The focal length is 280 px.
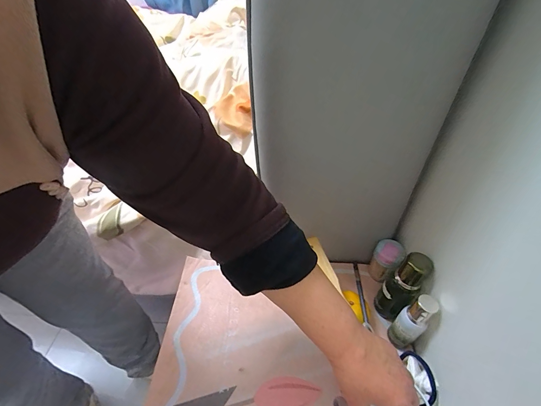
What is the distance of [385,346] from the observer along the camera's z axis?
1.072 feet

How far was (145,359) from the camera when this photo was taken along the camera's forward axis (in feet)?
2.504

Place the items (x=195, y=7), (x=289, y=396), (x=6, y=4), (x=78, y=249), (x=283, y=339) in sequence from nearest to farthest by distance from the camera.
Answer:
(x=6, y=4)
(x=289, y=396)
(x=283, y=339)
(x=78, y=249)
(x=195, y=7)

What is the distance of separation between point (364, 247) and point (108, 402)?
851 millimetres

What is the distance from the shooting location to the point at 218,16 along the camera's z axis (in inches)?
50.01

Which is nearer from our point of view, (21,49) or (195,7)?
(21,49)

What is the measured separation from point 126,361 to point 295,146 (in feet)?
2.257

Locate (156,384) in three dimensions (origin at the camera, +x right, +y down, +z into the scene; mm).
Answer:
(-171, 272, 417)

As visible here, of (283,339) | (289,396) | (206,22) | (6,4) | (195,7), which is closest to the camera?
(6,4)

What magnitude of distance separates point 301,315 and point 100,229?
1.741 feet

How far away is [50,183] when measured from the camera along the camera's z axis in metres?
0.217

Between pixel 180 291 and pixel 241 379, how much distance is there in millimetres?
184

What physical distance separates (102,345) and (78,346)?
31.4 cm

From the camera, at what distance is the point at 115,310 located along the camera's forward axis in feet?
2.020

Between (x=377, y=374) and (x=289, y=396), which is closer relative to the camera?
(x=377, y=374)

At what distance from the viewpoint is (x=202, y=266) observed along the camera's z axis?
0.546m

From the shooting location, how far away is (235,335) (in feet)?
1.504

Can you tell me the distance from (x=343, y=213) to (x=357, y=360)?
307 mm

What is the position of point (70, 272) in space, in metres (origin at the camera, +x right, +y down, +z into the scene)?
(-0.358, 0.124, 0.499)

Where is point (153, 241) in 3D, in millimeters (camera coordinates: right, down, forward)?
(-282, 93, 669)

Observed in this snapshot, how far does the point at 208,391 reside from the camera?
0.406 meters

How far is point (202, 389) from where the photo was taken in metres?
0.407

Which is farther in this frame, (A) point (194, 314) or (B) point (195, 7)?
(B) point (195, 7)
